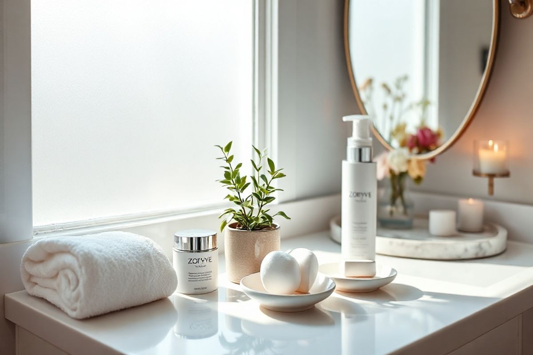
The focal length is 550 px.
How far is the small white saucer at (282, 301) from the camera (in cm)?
78.8
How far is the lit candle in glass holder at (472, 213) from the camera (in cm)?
122.9
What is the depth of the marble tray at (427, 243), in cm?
111.6
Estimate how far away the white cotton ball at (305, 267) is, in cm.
83.9
